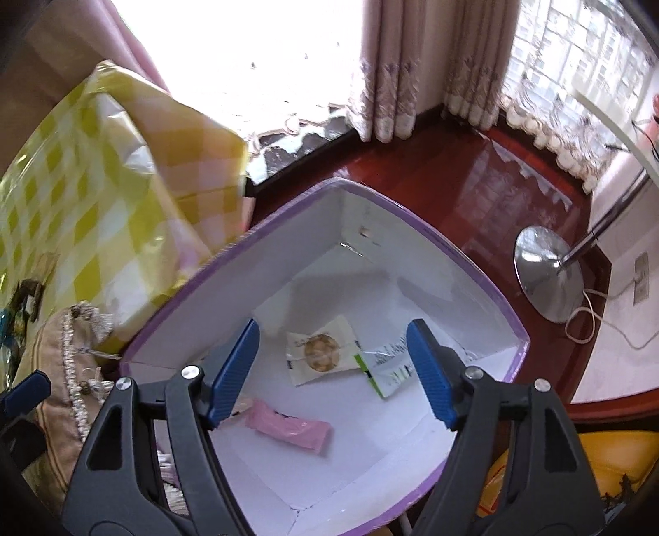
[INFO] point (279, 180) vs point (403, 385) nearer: Point (403, 385)
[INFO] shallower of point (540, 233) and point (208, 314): Point (208, 314)
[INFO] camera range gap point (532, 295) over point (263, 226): 20.4 inches
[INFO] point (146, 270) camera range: 7.2 inches
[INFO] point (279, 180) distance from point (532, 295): 44.8 inches
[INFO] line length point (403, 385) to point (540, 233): 44.2 inches
